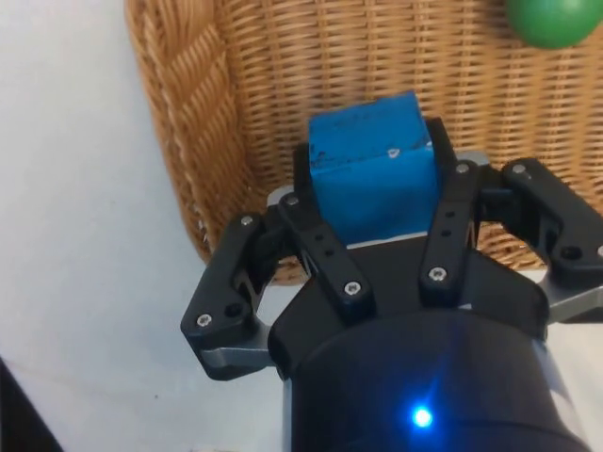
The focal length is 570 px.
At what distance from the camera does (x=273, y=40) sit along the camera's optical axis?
0.987ft

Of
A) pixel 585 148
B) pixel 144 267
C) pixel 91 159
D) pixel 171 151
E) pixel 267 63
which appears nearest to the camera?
pixel 171 151

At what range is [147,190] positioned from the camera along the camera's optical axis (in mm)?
381

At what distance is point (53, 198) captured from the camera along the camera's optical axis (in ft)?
1.275

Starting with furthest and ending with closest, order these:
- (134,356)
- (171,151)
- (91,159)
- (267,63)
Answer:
(134,356) → (91,159) → (267,63) → (171,151)

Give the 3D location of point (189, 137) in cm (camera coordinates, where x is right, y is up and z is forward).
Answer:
(-5.7, 4.9, 28.7)

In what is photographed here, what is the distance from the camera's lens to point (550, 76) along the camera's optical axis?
0.310 meters

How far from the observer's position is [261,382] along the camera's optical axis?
507 mm

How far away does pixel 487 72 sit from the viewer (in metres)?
0.308

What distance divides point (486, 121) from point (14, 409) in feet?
1.584

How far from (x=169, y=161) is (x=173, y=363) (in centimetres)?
25.6

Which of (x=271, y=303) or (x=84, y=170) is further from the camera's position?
(x=271, y=303)

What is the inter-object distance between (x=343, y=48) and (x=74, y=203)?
0.694 feet

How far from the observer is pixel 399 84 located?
314 millimetres

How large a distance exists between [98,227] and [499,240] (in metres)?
0.267

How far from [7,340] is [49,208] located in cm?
15.7

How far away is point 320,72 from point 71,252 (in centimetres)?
23.2

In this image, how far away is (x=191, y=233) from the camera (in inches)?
12.38

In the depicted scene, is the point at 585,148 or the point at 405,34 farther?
the point at 585,148

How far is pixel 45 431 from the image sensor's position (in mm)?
566

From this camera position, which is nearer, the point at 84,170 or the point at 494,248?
the point at 494,248

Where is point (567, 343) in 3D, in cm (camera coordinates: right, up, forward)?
(20.8, -8.4, 45.5)

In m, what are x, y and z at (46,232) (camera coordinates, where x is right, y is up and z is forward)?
(-0.181, 0.003, 0.408)
